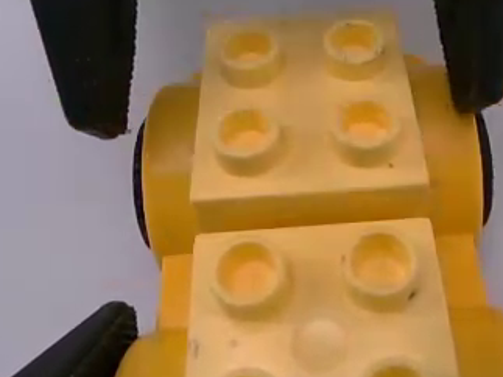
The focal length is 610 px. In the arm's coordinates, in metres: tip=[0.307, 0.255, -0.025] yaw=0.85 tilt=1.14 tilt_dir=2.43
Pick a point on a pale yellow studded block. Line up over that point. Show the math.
Pale yellow studded block: at (309, 134)
Where the gripper would land: (330, 335)
Offset right in the picture: about -0.002 m
Offset up in the picture: about 0.019 m
Picture right, in the arm's axes = (cos(yaw), sin(yaw)) = (cos(0.85), sin(0.85)) = (0.660, 0.751)
Picture up, in the arm's axes = (-sin(yaw), cos(yaw)) = (-0.751, 0.660)
Move = offset right * picture right + offset up * picture up = -0.002 * (0.660, 0.751) + 0.019 * (-0.751, 0.660) = (-0.016, 0.011) m
Goal = tip + move = (0.307, 0.255) + (-0.016, 0.011) = (0.291, 0.266) m
Distance to move = sqrt((-0.016)^2 + 0.011^2) = 0.019 m
Lined up before moving (within 0.02 m)? 0.019 < 0.02, so yes
